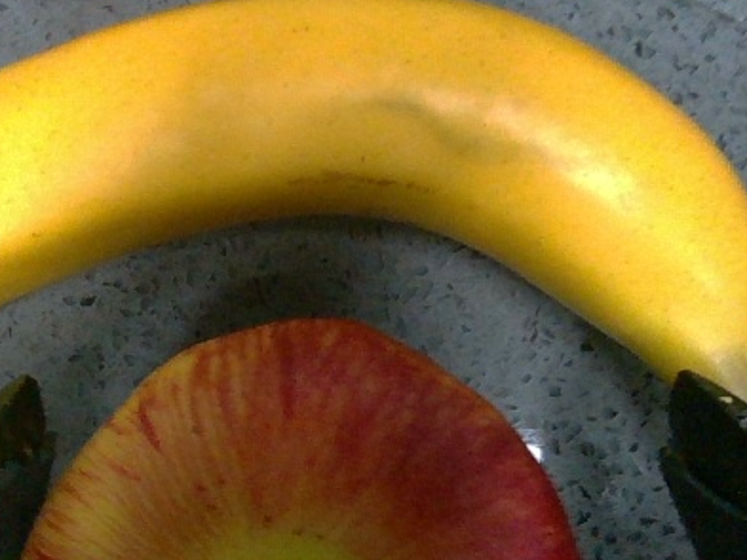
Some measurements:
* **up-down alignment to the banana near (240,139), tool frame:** Up: 0.02 m
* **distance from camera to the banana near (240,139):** 0.12 m
